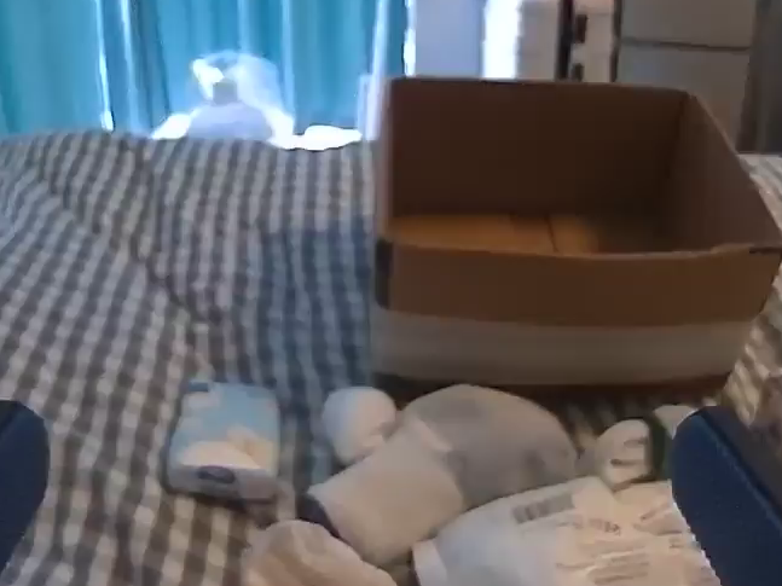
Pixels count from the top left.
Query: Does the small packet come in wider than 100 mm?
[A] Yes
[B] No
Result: B
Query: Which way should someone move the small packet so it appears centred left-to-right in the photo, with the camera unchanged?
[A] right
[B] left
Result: A
